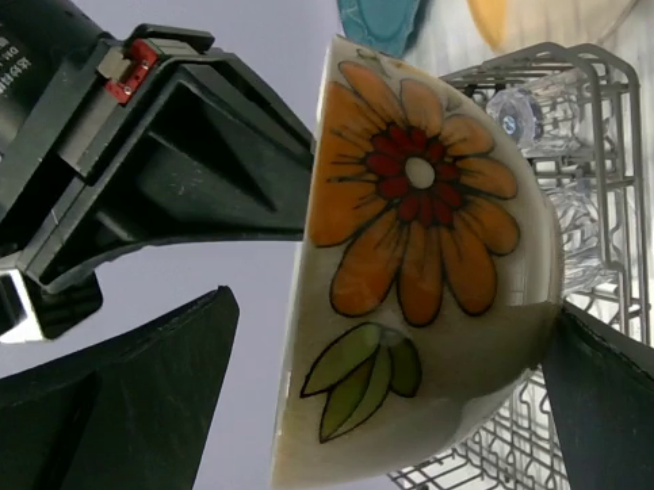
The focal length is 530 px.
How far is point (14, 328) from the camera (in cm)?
21.7
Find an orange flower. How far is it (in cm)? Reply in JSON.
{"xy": [409, 183], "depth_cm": 9.8}
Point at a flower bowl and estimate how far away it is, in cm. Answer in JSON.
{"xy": [427, 278], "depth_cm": 9.6}
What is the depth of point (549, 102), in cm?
36.4
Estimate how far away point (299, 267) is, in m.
0.088
